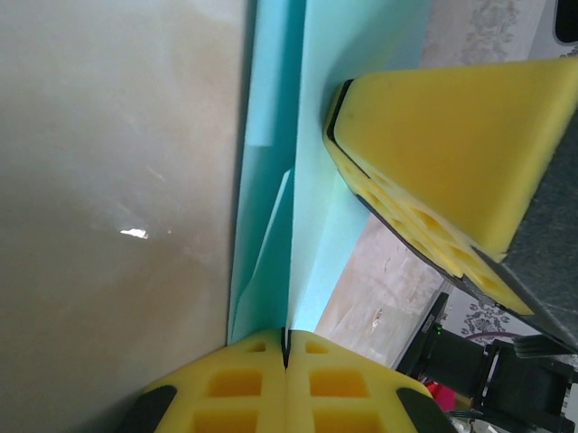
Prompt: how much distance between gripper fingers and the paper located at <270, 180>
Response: 0.047 m in a straight line.

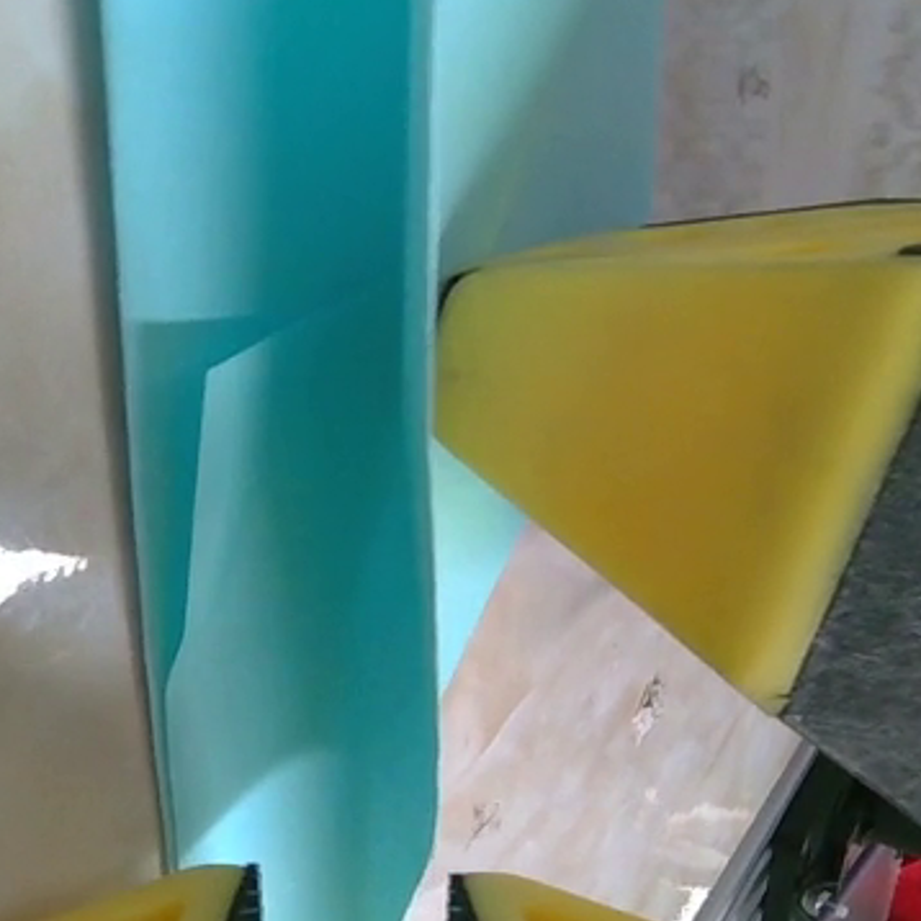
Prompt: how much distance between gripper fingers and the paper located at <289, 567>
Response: 0.033 m in a straight line.

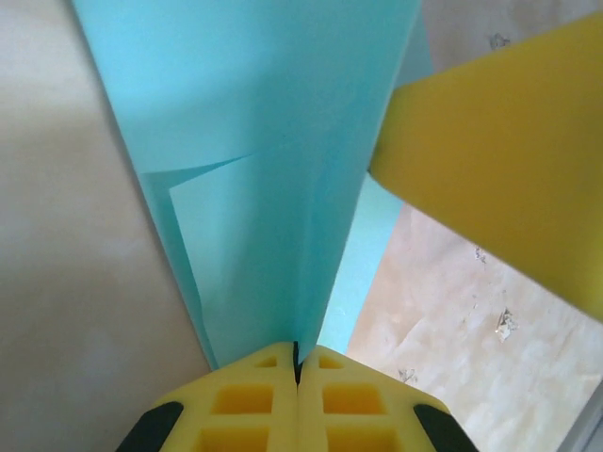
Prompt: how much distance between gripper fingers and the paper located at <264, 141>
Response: 0.055 m in a straight line.

